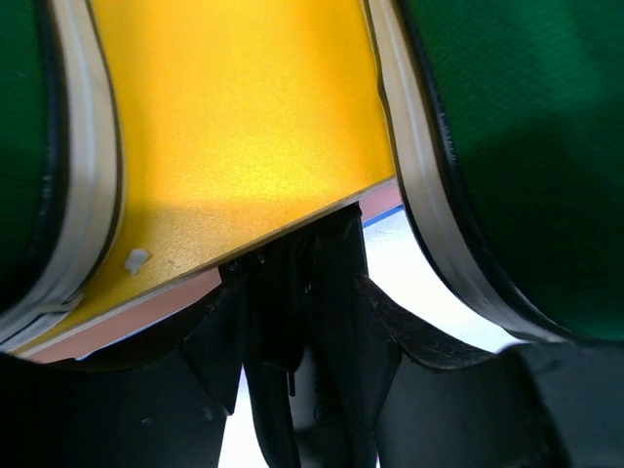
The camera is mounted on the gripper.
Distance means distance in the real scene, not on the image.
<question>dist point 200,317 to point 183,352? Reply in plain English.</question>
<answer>The vector from point 200,317 to point 183,352 has a length of 2.3 centimetres.</answer>
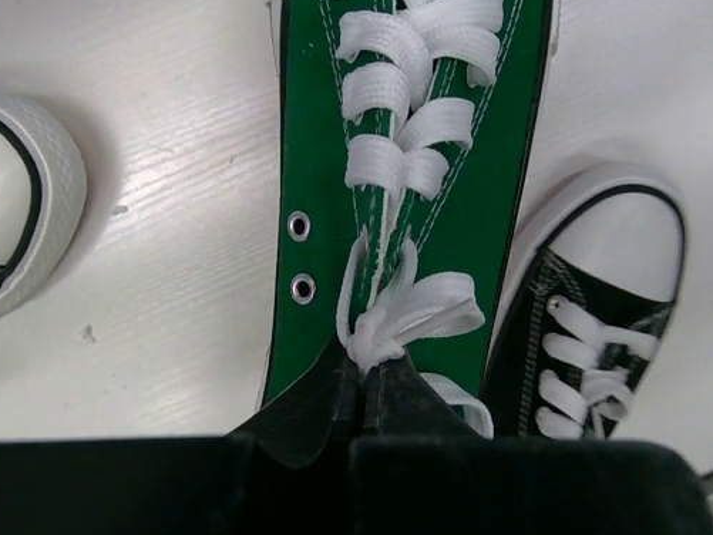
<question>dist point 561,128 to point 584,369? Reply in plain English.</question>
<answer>The vector from point 561,128 to point 584,369 has a length of 11.8 centimetres.</answer>
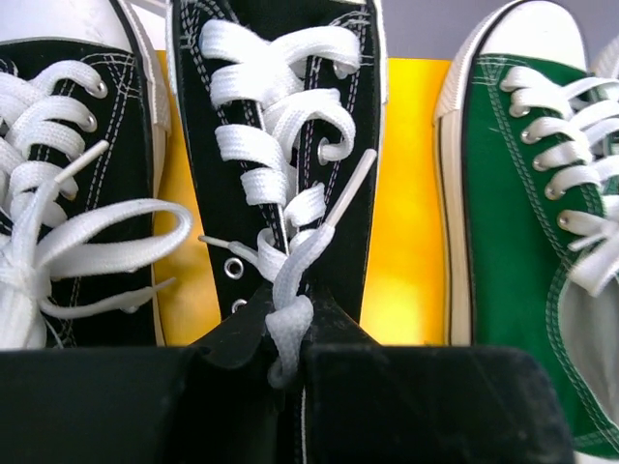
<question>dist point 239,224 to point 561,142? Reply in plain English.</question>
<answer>The vector from point 239,224 to point 561,142 has a length of 16.4 centimetres.</answer>
